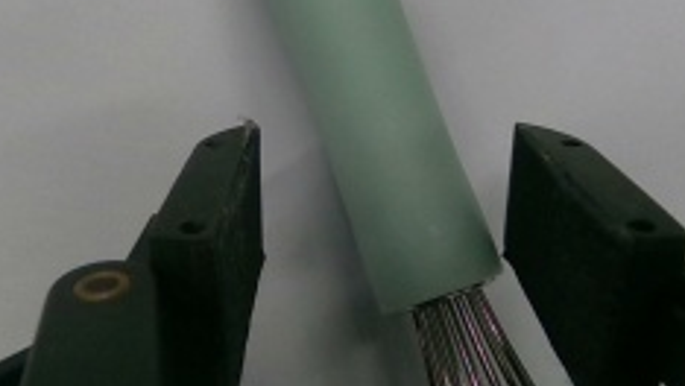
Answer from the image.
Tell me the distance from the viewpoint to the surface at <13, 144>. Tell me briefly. From the viewpoint of this photo, the surface at <13, 144> is 12.5 centimetres away.
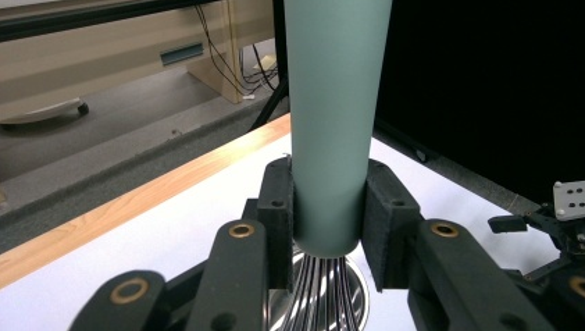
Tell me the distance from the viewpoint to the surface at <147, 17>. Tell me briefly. From the viewpoint of this photo, the surface at <147, 17> is 122.0 centimetres away.
